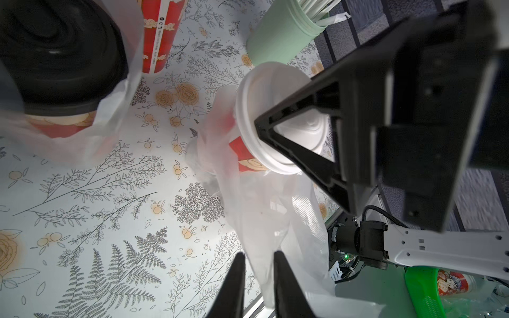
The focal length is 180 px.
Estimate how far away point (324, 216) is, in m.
0.474
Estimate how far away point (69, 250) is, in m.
0.212
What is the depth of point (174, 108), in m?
0.310
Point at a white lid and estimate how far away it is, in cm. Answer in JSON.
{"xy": [274, 80], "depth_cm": 13.4}
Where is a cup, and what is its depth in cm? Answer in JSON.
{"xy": [285, 31], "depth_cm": 33.9}
